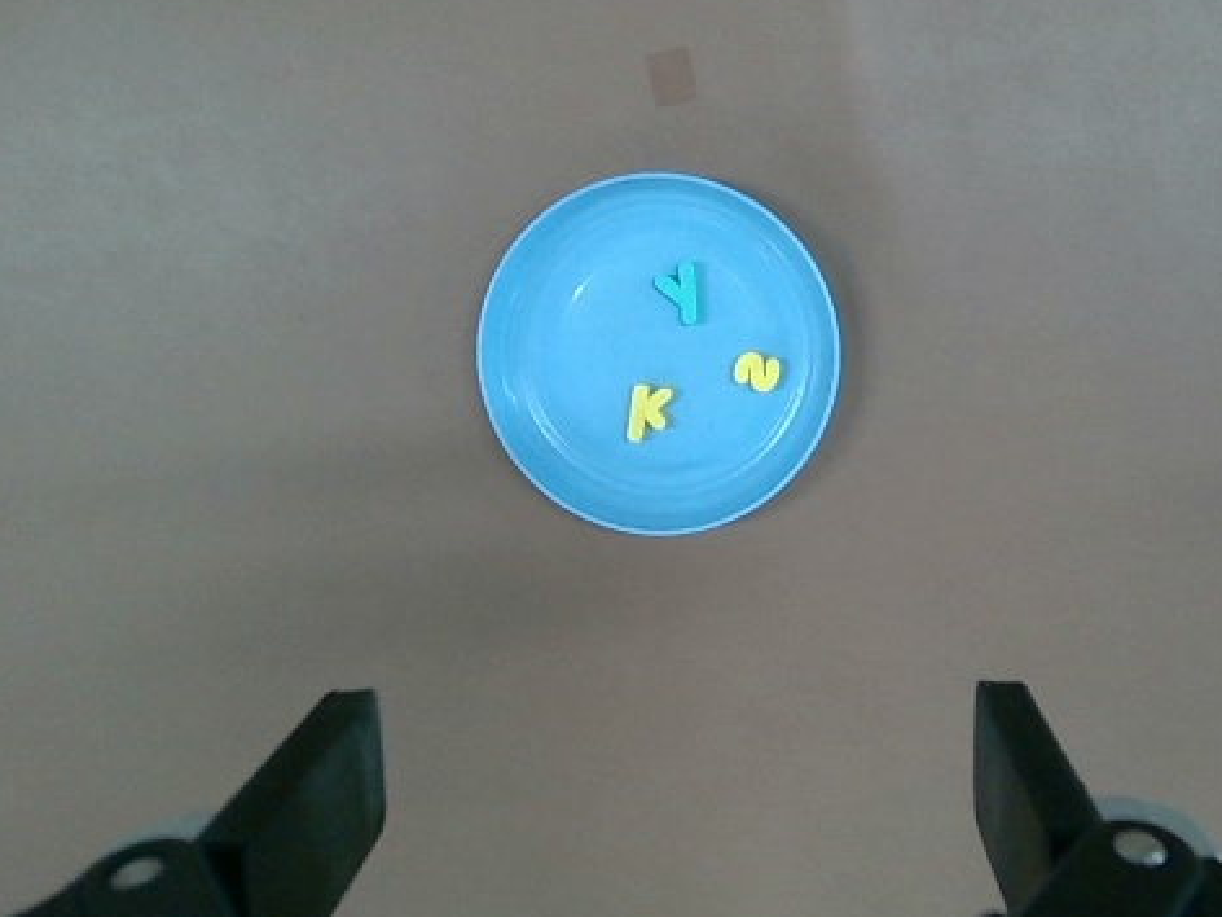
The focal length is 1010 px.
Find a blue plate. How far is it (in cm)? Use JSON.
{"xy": [648, 281], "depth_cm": 56.0}
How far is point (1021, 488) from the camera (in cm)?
56.8
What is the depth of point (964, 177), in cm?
55.3
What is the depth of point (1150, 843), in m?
0.103
